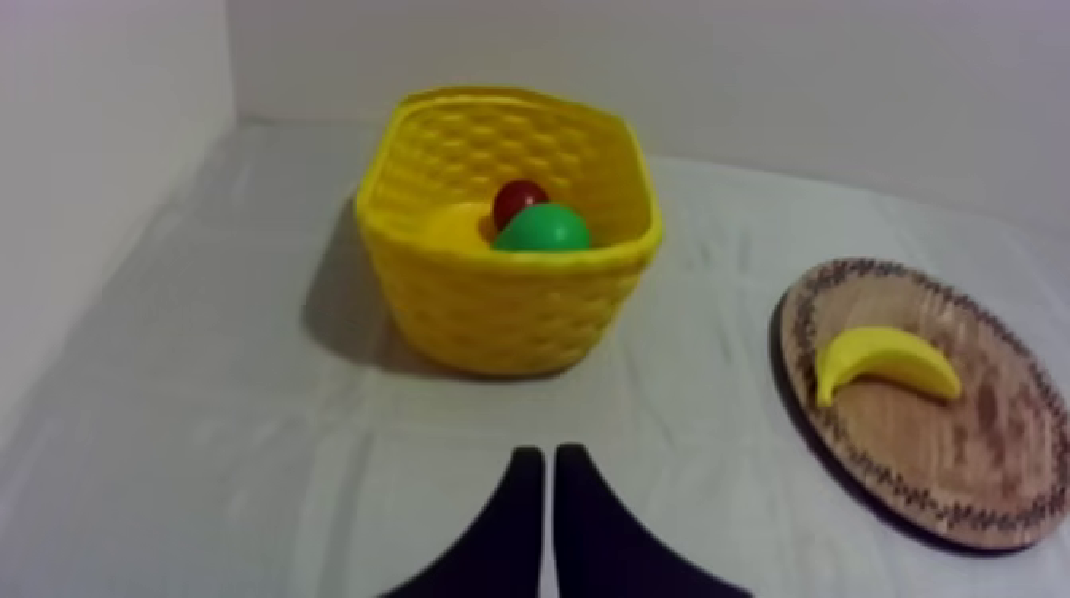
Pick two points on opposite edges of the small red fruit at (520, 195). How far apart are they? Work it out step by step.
True span ≈ 4.2 cm
Edges: (493, 213), (537, 185)
Span in pixels = √((537 - 493)² + (213 - 185)²) = 52 px
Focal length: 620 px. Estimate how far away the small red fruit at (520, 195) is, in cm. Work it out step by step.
Depth = focal length × true span / span in pixels = 620 × 4.2 / 52 = 50.1 cm
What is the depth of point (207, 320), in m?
0.41
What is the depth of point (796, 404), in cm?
40.3
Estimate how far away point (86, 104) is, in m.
0.37
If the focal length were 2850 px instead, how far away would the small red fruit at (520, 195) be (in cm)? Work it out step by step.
Depth = focal length × true span / span in pixels = 2850 × 4.2 / 52 = 230.2 cm
